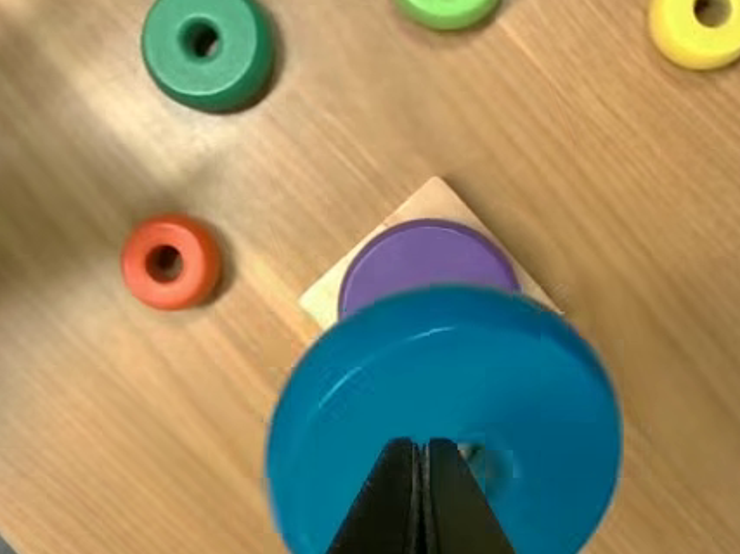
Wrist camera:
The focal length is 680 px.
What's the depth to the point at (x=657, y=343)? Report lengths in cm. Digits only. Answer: 31.0
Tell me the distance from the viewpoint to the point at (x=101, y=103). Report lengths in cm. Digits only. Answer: 32.0
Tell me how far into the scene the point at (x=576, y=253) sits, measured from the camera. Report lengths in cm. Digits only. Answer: 30.9
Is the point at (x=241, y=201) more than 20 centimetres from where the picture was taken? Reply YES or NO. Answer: YES.
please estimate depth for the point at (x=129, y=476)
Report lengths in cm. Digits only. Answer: 33.7
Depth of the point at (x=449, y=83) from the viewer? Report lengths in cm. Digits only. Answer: 30.5
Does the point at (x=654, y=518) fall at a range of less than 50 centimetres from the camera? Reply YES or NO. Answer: YES.
